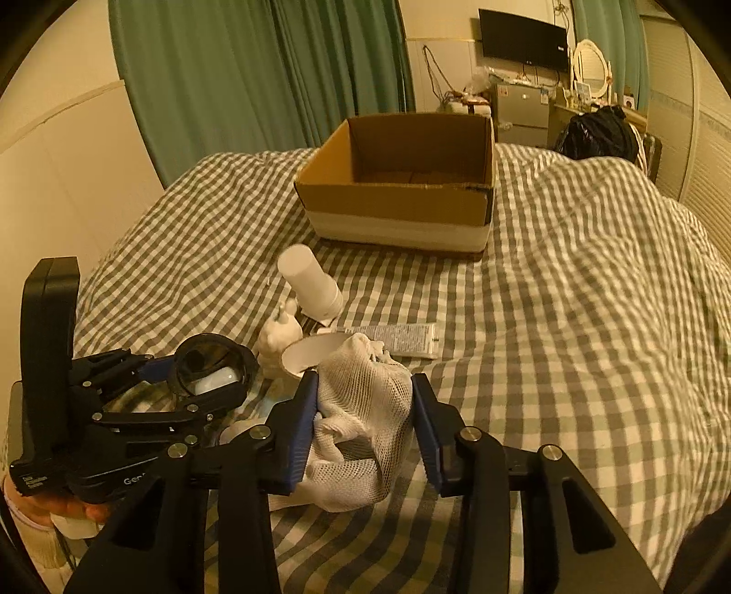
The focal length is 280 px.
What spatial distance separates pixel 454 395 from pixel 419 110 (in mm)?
2254

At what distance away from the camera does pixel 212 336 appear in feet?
0.642

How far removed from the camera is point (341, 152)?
37.2 centimetres

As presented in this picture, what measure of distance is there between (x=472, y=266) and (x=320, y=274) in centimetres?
16.8

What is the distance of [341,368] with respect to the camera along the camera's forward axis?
110mm

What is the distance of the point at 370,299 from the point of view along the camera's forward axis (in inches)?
11.71

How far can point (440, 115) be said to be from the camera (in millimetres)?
318

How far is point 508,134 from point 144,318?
204.2 cm

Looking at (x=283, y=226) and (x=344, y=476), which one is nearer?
(x=344, y=476)

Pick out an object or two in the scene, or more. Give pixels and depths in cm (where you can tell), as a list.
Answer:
- white mesh cloth [366,411]
- bedspread [571,297]: 19.9 cm
- cup [211,368]: 19.5 cm

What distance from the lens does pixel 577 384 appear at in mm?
121

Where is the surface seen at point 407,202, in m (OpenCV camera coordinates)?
(0.043, -0.102, 0.264)

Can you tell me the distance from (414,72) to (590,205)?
81.06 inches

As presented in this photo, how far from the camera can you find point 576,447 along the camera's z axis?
87mm

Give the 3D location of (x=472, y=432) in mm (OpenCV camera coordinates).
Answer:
(32, 37, 72)

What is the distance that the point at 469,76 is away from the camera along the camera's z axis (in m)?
1.456

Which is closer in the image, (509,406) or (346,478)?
(346,478)
